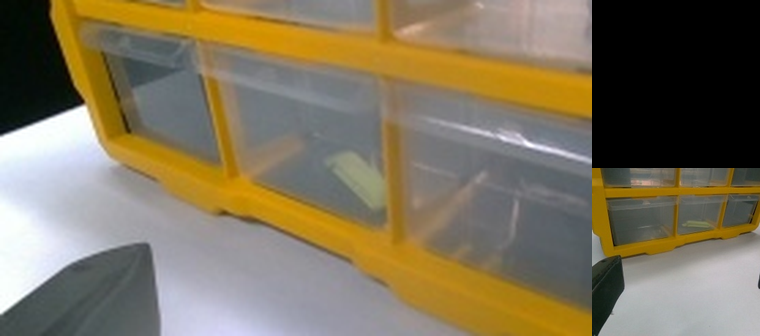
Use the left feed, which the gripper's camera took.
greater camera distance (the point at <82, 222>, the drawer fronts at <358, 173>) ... The point at <82, 222>.
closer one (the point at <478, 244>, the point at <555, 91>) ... The point at <555, 91>.
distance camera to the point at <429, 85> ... 9 inches.
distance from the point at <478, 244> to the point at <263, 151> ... 5 inches.
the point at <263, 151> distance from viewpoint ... 13 inches.
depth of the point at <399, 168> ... 10 inches.
